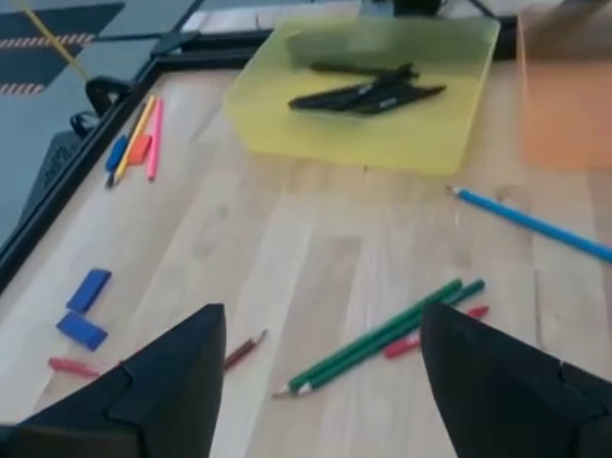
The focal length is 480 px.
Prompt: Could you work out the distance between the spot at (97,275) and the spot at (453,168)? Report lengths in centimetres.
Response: about 35.7 centimetres

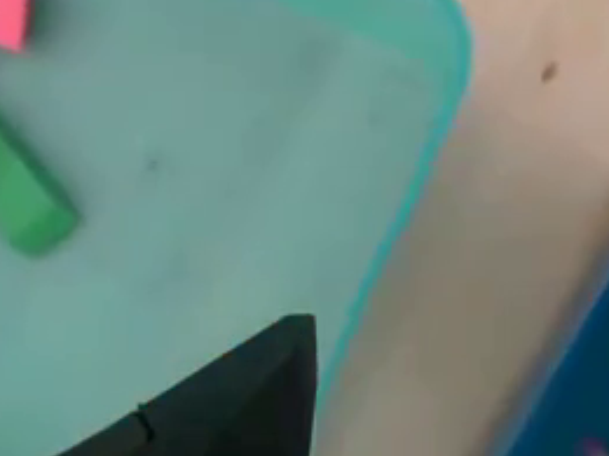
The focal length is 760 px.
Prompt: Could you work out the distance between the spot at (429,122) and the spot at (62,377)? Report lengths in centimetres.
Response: about 13.4 centimetres

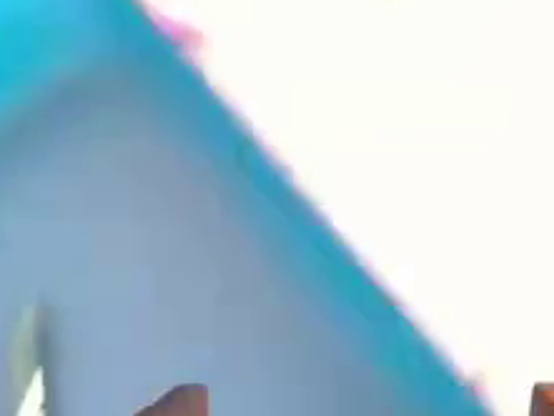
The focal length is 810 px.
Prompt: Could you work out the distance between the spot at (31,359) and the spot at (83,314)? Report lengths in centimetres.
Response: about 2.0 centimetres

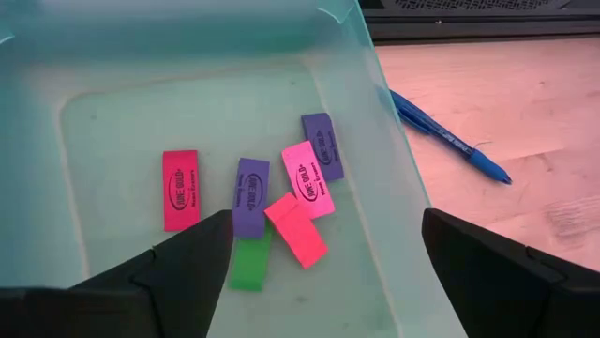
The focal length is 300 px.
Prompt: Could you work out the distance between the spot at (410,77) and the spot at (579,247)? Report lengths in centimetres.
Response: about 20.8 centimetres

